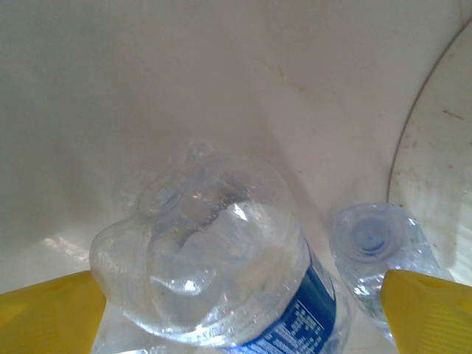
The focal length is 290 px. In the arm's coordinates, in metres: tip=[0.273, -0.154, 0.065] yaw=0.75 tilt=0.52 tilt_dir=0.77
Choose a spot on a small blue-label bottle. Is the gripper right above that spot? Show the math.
Small blue-label bottle: pixel (213, 273)
Spot straight below the gripper: (240, 283)
Gap right in the picture ≈ -0.006 m
Gap up in the picture ≈ 0.002 m
Picture right, in the arm's axes = (cos(yaw), sin(yaw)) = (cos(0.75), sin(0.75)) = (0.732, 0.682)
Picture up, in the arm's axes = (-sin(yaw), cos(yaw)) = (-0.682, 0.732)
Move = gap right × picture right + gap up × picture up = -0.006 × (0.732, 0.682) + 0.002 × (-0.682, 0.732) = (-0.006, -0.003) m
Goal = tip + move = (0.273, -0.154) + (-0.006, -0.003) = (0.267, -0.157) m
Distance to move = √((-0.006)² + (-0.003)²) = 0.007 m
Lined up (within 0.02 m)? 0.007 < 0.02, so yes
